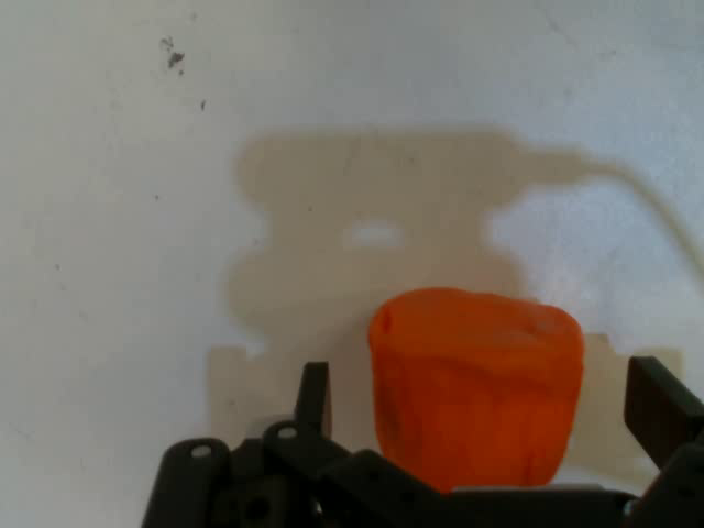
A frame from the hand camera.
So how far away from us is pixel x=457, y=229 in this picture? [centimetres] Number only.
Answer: 21.4
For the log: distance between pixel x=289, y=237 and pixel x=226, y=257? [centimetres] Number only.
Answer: 2.4
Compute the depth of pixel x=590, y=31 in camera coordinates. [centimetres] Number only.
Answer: 20.2
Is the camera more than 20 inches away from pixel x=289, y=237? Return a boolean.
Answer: False
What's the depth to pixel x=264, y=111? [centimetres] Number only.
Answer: 22.1
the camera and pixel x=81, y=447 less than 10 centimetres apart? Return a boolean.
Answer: False
